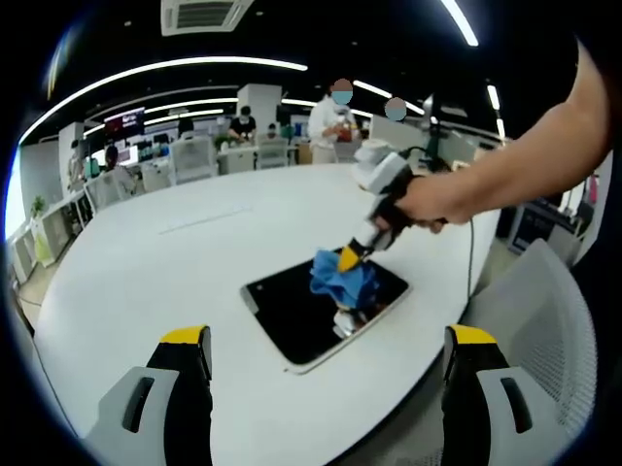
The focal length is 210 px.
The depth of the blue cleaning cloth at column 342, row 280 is 294 millimeters.
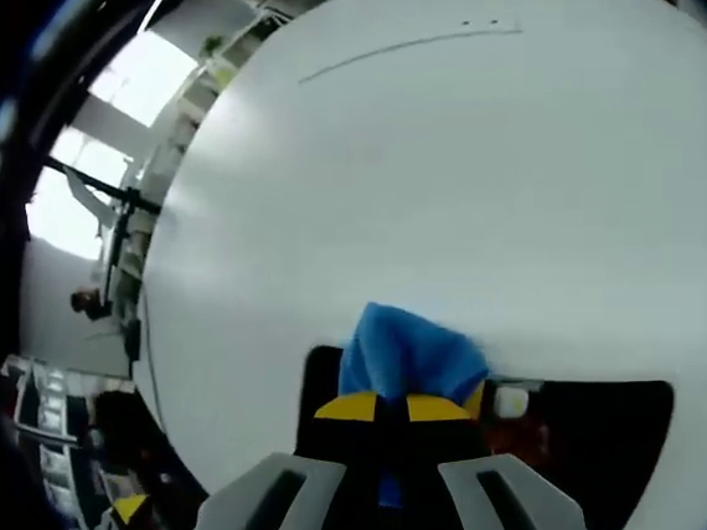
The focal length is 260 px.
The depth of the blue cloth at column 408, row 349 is 108 millimeters.
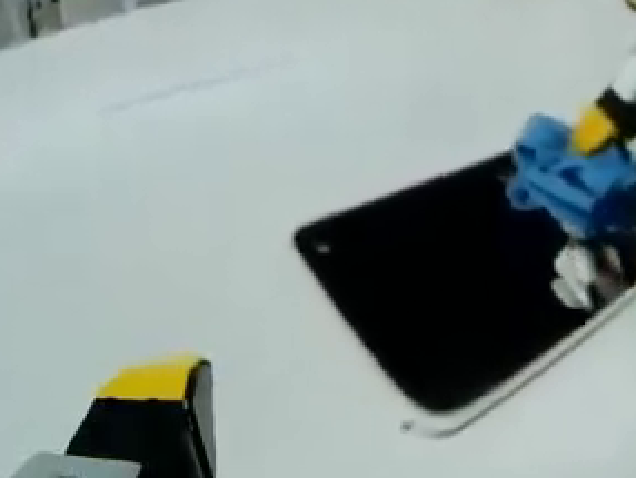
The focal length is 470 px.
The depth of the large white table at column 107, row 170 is 407 millimeters.
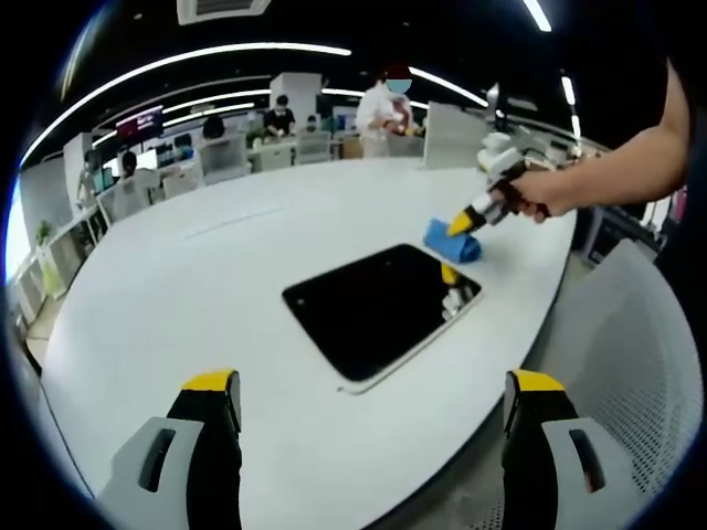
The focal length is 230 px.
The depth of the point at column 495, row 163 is 299 millimeters.
